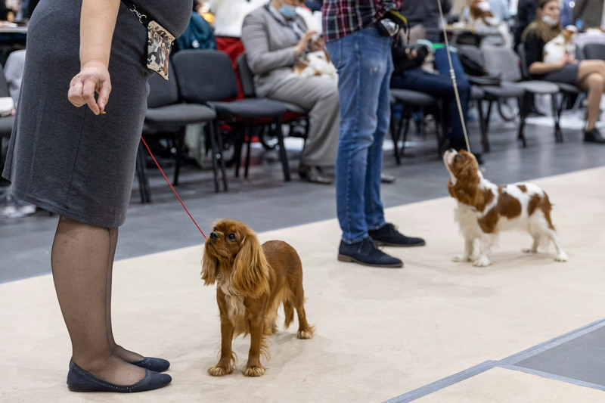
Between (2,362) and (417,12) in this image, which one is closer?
(2,362)

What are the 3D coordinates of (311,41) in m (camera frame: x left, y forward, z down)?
(-0.07, 5.74, -1.25)

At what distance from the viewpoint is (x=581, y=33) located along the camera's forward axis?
34.0 feet

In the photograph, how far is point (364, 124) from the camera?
319cm

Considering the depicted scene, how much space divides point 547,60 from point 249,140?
3.97 m

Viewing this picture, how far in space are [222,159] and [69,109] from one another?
3500 millimetres

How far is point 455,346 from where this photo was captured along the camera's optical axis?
227cm

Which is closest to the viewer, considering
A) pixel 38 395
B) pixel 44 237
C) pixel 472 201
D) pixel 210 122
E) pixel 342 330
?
pixel 38 395

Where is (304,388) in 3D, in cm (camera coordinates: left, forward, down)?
(-1, 198, 50)

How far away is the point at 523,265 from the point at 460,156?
57 centimetres

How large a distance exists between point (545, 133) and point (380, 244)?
551 cm

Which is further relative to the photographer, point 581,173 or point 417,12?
point 417,12

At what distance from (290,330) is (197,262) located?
3.14 feet

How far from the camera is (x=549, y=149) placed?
7.16 metres

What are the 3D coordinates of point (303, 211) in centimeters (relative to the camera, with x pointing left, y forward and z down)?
(-1, 448, 6)

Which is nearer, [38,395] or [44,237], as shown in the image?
[38,395]

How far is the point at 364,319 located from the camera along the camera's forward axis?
2.55 m

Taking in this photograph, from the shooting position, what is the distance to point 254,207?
461 cm

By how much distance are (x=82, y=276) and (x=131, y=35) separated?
60 centimetres

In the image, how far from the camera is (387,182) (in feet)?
18.1

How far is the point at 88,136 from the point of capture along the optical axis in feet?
5.75

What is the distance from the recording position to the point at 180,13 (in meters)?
1.84

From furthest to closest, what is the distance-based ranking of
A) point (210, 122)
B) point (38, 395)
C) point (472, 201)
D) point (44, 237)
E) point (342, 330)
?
1. point (210, 122)
2. point (44, 237)
3. point (472, 201)
4. point (342, 330)
5. point (38, 395)
